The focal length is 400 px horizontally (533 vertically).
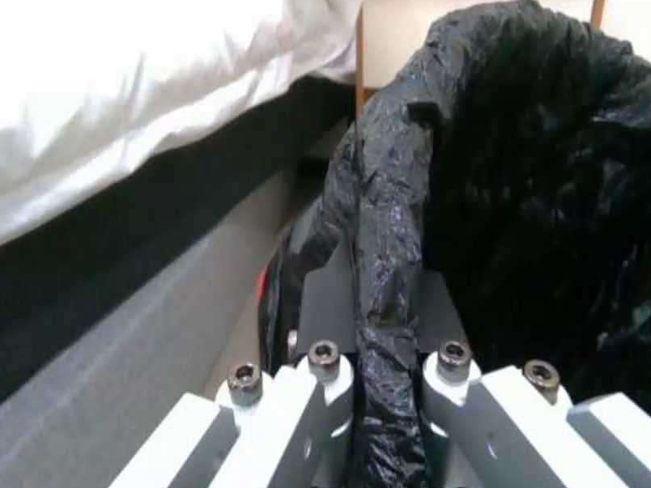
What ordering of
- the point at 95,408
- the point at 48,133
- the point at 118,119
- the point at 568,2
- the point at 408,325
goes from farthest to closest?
1. the point at 568,2
2. the point at 95,408
3. the point at 118,119
4. the point at 48,133
5. the point at 408,325

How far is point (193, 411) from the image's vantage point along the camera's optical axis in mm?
80

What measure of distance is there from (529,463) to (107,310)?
0.446 meters

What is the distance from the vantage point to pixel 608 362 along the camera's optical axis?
0.688 ft

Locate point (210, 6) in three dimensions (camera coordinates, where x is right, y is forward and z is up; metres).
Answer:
(-0.120, 0.418, 0.185)

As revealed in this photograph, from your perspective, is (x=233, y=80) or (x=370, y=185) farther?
(x=233, y=80)

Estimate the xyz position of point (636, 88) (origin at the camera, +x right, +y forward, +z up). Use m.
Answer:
(0.139, 0.175, 0.052)

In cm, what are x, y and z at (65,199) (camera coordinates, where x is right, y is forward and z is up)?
(-20.9, 32.1, 2.7)

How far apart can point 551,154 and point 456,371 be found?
132 millimetres

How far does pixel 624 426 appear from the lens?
7.0 centimetres

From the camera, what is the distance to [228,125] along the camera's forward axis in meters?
0.543

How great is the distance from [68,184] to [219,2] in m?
0.215

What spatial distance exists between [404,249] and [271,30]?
0.475 metres

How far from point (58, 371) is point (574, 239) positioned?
16.84 inches

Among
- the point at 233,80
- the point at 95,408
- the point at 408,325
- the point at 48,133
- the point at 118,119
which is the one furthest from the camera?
the point at 233,80

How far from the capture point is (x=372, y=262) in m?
0.101

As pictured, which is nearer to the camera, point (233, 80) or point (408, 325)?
point (408, 325)

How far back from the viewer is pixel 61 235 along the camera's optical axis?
358 millimetres

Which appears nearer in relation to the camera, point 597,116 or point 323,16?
point 597,116

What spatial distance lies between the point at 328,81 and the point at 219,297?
0.405 m

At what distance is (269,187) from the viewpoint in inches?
31.66

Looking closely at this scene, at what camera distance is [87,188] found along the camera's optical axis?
33.7 centimetres

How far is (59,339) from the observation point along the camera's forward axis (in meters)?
0.378
